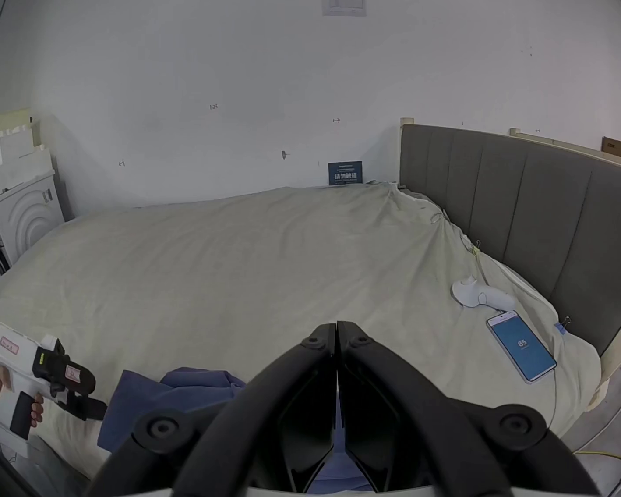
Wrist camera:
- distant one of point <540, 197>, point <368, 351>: Point <540, 197>
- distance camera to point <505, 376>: 27.3 centimetres
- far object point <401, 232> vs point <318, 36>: Point <318, 36>
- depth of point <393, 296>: 47.1 centimetres
